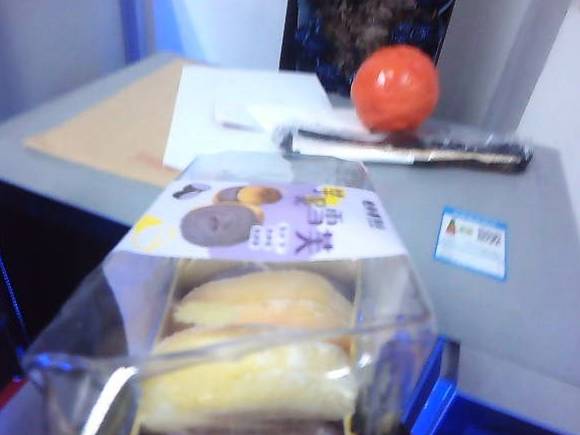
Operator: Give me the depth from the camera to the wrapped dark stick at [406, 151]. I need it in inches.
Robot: 15.1 inches from the camera.
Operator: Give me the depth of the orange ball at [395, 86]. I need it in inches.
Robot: 15.1 inches from the camera.
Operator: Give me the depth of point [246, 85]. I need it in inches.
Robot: 18.6 inches from the camera.
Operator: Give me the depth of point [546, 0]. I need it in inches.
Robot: 22.6 inches from the camera.
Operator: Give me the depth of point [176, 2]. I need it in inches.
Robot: 31.4 inches from the camera.
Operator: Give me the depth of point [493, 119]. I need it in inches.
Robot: 27.5 inches from the camera.
